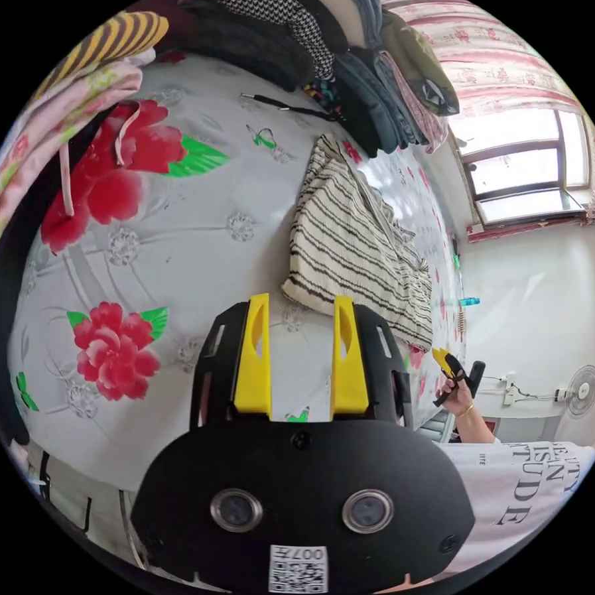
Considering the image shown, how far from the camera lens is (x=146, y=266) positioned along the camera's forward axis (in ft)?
0.43

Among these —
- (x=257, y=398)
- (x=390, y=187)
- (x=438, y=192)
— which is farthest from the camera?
(x=438, y=192)

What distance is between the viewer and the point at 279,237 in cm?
21.9

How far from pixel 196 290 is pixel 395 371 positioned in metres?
0.17

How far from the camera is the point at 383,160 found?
1.757 ft

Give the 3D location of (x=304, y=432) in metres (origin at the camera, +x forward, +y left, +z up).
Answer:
(0.049, -0.002, -0.042)

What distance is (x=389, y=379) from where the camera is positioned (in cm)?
6.8

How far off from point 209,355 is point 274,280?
13.9 centimetres

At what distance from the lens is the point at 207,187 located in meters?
0.17

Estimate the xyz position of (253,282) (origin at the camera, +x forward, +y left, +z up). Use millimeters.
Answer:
(194, 46, 16)

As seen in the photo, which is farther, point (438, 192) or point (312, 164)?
point (438, 192)

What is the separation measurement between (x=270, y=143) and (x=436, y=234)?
1.22 meters

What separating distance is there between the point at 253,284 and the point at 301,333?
0.08m

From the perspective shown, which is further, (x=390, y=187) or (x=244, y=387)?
(x=390, y=187)

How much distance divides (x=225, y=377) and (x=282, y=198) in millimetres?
227

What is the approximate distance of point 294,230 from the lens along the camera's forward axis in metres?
0.21

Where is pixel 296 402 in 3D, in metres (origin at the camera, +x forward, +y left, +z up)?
(0.207, 0.002, -0.129)

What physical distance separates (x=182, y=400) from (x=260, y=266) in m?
0.16

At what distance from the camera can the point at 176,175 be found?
14.4 cm

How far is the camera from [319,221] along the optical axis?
228 millimetres

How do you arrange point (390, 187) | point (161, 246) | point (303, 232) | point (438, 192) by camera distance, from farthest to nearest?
point (438, 192) → point (390, 187) → point (303, 232) → point (161, 246)

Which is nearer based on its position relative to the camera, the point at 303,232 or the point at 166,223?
the point at 166,223

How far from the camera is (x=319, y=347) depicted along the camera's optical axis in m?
0.24
